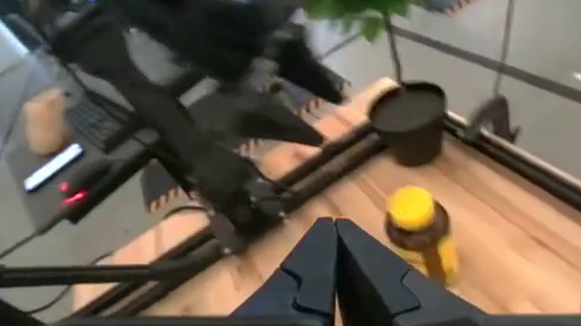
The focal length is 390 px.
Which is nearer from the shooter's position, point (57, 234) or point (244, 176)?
point (244, 176)

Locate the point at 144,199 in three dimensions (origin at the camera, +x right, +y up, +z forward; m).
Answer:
(-0.892, -0.225, 2.426)

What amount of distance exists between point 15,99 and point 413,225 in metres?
5.097

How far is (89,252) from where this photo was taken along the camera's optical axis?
7.442 feet

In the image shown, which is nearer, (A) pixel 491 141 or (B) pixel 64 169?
(A) pixel 491 141

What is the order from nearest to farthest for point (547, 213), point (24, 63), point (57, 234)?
point (547, 213), point (57, 234), point (24, 63)

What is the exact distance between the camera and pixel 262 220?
0.656 m

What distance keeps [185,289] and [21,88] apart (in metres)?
4.953

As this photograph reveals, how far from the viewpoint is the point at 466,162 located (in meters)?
0.599

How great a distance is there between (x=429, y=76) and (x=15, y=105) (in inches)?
167.84

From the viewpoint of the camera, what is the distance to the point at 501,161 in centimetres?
56.3

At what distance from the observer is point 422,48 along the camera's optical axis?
95.49 inches

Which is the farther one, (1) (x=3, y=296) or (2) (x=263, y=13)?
(1) (x=3, y=296)

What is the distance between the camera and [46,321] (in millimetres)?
619

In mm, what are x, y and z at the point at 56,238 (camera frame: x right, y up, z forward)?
(-1485, -479, 2515)

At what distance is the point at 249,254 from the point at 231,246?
32 mm

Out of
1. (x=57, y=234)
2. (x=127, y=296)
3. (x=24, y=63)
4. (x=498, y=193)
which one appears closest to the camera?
(x=498, y=193)

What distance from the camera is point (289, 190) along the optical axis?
69.0 cm

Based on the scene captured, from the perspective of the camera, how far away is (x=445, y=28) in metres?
2.492

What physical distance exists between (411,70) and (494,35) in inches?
19.92

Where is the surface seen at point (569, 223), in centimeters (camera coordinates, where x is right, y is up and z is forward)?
(34.0, -7.4, 46.8)

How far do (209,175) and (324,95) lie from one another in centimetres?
27.3

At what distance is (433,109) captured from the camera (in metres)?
0.584
